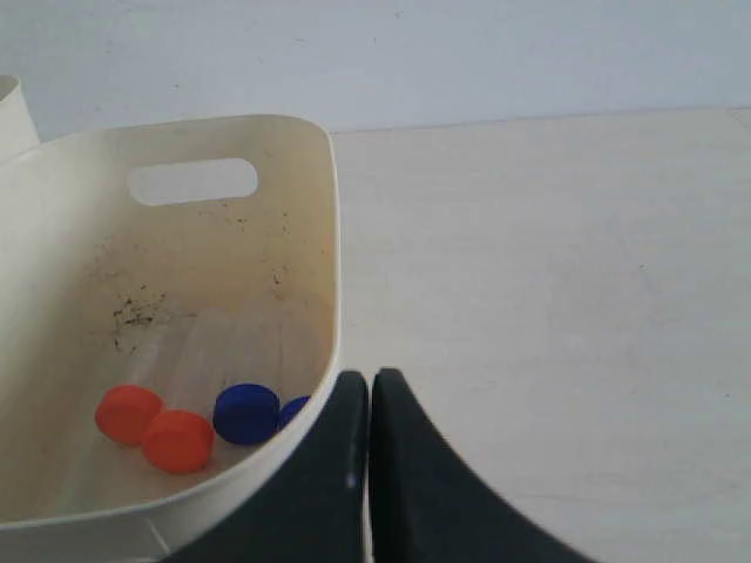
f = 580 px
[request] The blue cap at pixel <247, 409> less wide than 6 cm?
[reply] yes
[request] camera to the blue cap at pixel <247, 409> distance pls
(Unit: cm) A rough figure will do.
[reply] 30 cm
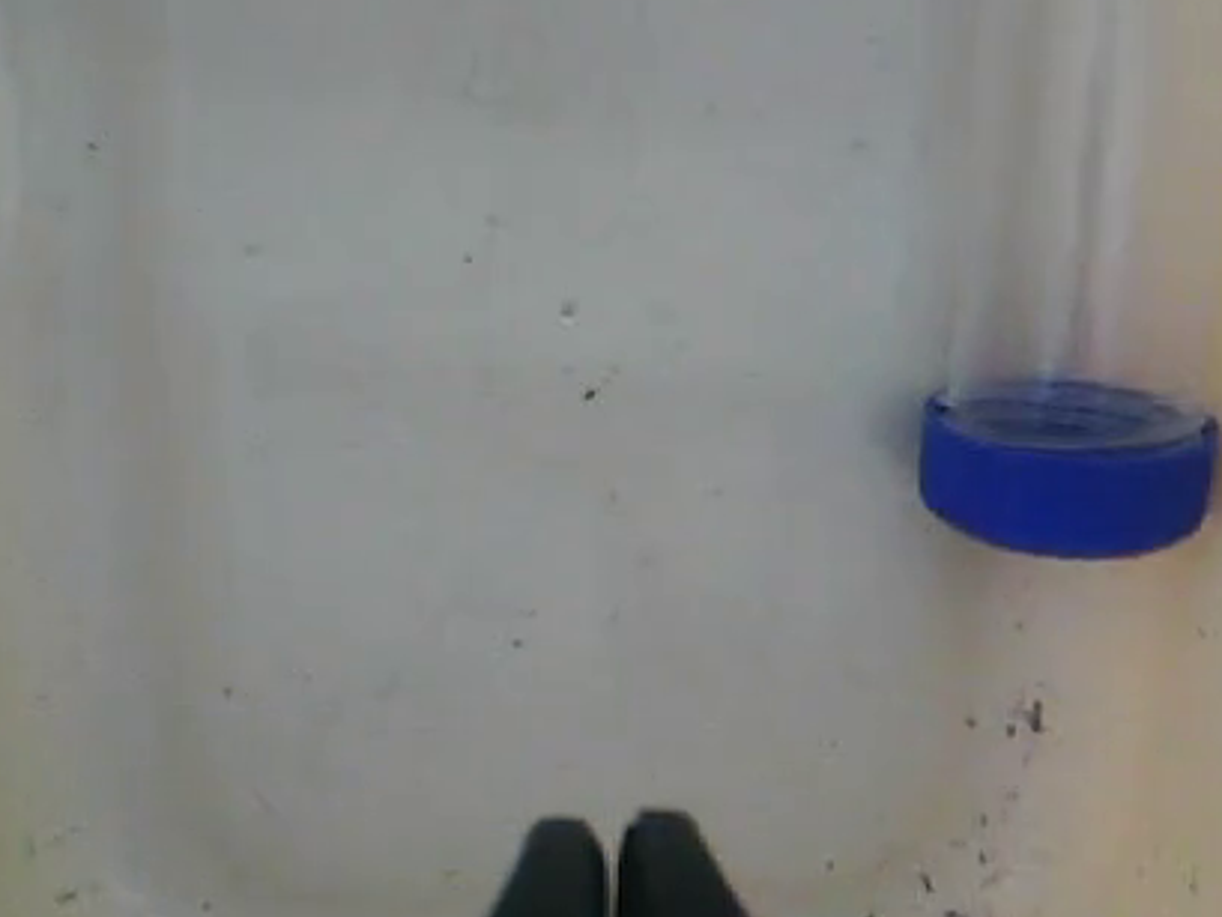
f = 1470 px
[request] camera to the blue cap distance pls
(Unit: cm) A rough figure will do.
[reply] 17 cm
